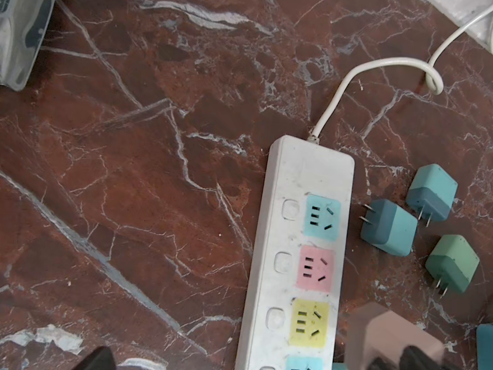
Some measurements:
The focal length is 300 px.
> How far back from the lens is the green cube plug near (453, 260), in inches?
12.5 in
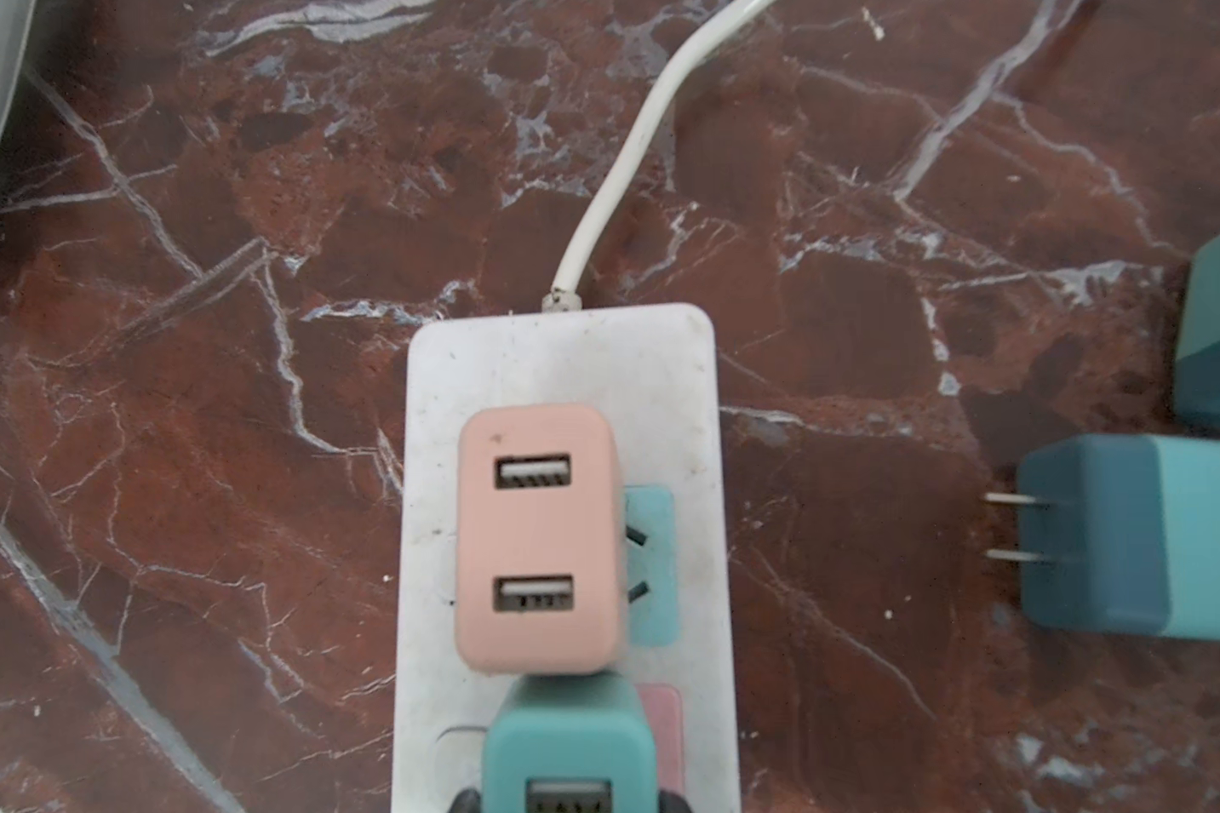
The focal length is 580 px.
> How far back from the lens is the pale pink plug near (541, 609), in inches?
3.5 in
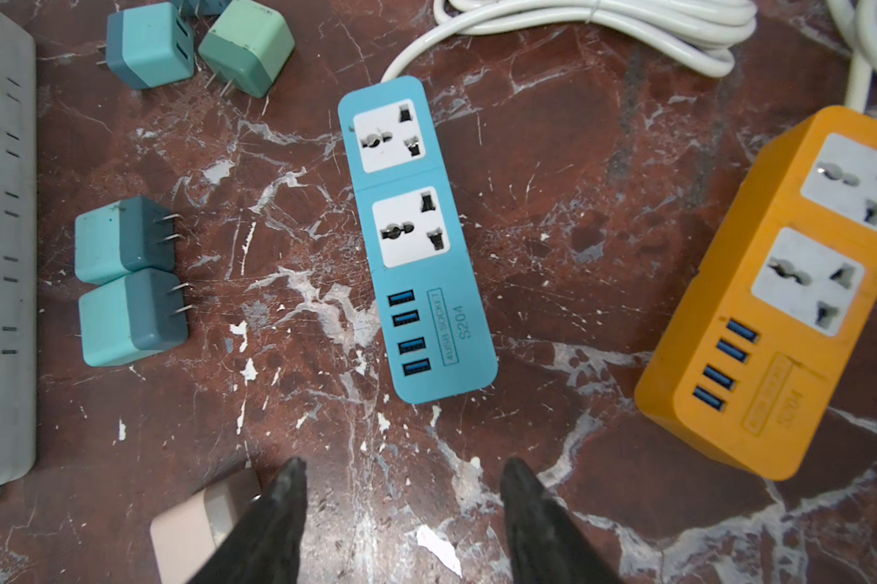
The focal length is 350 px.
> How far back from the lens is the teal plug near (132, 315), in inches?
7.6 in
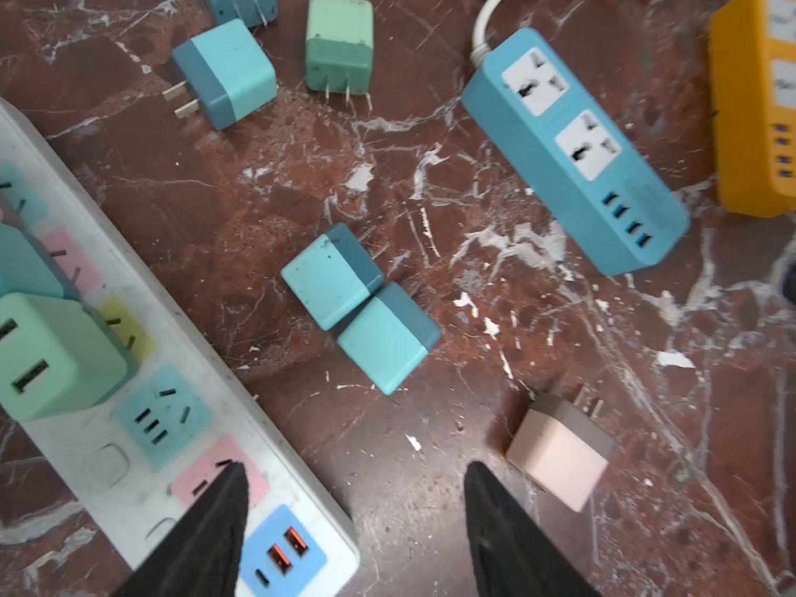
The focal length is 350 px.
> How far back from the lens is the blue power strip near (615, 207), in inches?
8.5 in
